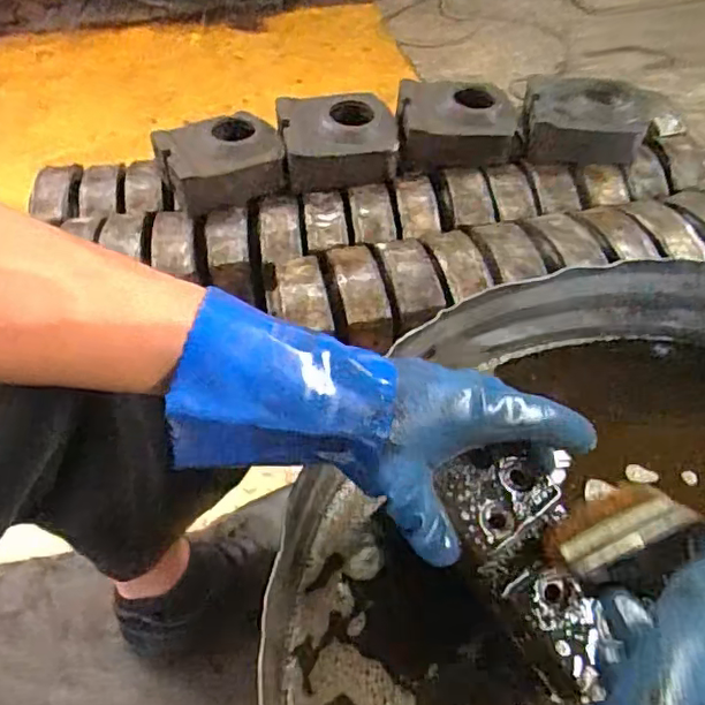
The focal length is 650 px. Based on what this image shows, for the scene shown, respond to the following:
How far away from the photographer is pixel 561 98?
1121 millimetres

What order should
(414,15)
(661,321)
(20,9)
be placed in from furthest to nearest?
(20,9) → (414,15) → (661,321)

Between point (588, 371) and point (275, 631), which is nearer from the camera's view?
point (275, 631)

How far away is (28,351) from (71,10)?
247.6 centimetres

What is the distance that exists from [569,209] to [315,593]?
2.568 ft

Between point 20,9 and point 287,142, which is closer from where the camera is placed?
point 287,142

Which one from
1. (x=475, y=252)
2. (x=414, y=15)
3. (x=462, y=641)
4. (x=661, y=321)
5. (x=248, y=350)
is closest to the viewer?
(x=248, y=350)

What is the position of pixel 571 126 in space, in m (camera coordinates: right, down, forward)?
(0.358, -0.369, 1.066)

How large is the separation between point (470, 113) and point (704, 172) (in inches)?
15.61

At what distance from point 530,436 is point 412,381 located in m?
0.078

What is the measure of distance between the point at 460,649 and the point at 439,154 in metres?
0.830

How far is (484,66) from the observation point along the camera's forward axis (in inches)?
74.91

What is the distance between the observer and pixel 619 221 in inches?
38.65

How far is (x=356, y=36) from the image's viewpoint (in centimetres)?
202.4

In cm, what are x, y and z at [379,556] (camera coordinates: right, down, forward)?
(2.0, 15.3, 48.9)

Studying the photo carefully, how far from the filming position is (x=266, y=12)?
222.6 centimetres

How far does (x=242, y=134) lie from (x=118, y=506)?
0.713 metres

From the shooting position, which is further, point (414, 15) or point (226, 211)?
point (414, 15)

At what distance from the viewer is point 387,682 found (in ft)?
1.413

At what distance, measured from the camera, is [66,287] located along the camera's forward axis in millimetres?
327

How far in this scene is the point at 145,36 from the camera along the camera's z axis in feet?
6.627

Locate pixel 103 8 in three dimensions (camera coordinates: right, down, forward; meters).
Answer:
(-0.865, -1.192, 2.265)

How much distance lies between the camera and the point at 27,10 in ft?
7.738
